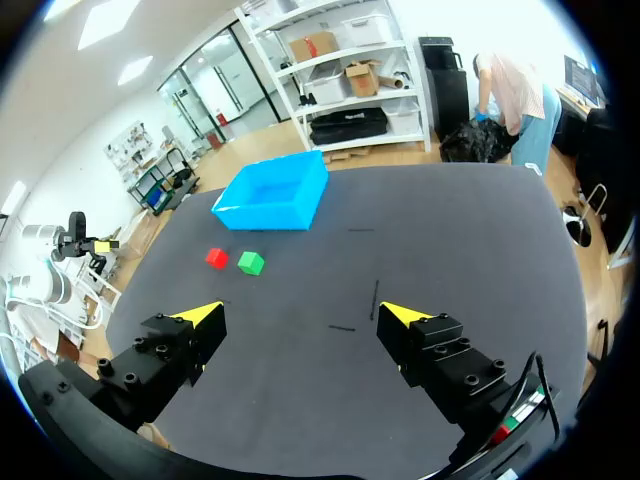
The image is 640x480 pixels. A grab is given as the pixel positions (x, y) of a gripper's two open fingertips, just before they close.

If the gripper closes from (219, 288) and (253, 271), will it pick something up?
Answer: No

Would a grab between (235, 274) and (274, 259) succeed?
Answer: Yes

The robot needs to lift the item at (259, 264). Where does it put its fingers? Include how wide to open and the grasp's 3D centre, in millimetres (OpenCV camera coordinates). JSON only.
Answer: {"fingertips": [[236, 276], [272, 256]], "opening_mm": 81, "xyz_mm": [-99, 60, 373]}

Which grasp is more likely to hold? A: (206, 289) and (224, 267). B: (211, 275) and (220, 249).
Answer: B

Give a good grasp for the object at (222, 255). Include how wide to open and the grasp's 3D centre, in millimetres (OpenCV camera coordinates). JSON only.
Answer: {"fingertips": [[210, 271], [228, 250]], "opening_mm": 61, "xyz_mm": [-190, 59, 421]}

